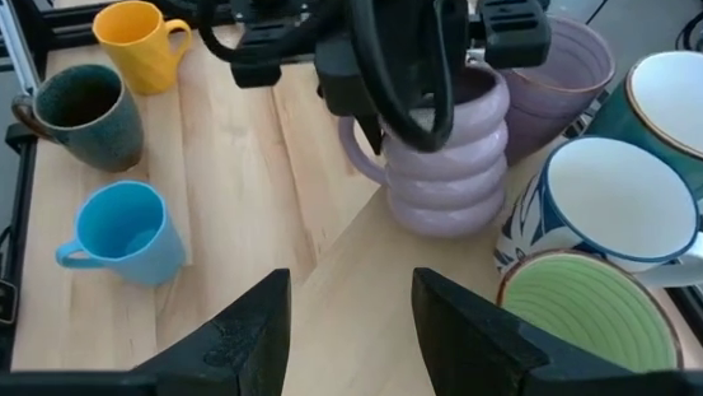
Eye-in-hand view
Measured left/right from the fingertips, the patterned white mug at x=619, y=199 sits 173mm to the right.
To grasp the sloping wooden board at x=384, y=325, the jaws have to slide right.
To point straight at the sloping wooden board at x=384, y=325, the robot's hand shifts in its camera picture down.
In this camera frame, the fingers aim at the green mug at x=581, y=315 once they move down.
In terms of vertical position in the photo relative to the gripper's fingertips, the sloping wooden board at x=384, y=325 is further down.
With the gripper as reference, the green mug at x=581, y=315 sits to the right.
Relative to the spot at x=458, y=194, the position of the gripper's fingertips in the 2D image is lower.
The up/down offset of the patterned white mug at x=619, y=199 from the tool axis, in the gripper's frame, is 24mm down.
